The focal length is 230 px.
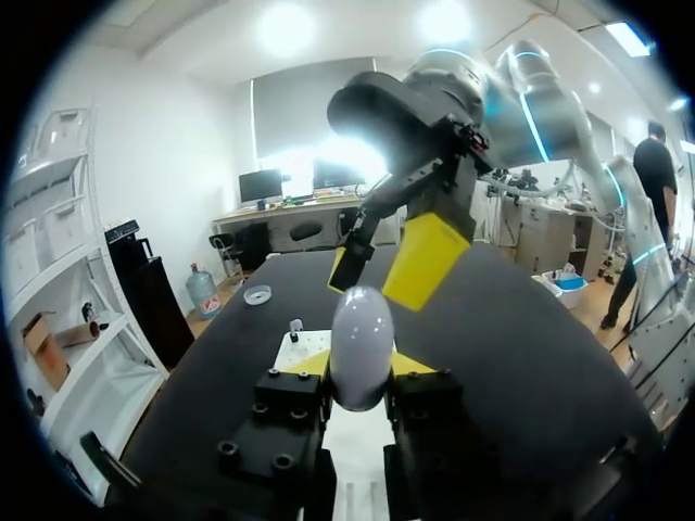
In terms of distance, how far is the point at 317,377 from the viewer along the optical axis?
0.085 meters

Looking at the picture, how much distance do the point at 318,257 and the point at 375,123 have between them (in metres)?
0.519

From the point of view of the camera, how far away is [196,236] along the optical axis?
184.2 centimetres

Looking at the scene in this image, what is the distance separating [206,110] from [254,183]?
44.57 inches

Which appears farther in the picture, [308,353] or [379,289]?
[379,289]

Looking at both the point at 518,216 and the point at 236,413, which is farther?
the point at 518,216

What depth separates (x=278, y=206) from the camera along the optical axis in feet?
6.722

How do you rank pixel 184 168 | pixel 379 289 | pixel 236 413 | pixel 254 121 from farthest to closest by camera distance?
pixel 254 121 → pixel 184 168 → pixel 379 289 → pixel 236 413

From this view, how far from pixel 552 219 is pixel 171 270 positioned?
10.178 feet

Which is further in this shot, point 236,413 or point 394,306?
point 394,306

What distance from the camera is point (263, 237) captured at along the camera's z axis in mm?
2440

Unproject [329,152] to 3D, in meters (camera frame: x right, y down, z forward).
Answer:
(-0.323, -1.290, 2.366)

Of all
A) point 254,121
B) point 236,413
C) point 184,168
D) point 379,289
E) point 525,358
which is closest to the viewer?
point 236,413

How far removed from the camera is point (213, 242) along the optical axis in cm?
179.9

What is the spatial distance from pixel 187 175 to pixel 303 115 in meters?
1.456

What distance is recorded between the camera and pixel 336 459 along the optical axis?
0.483 ft

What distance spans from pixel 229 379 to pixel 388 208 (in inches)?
11.35

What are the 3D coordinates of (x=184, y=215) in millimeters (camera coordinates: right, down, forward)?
(-1641, -475, 1663)

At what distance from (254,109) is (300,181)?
1.218 m

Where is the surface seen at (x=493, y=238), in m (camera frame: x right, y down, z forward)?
(1.409, -0.286, 2.068)

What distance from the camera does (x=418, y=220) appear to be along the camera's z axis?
0.096m

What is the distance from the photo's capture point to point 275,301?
43.3cm

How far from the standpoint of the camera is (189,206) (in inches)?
67.79
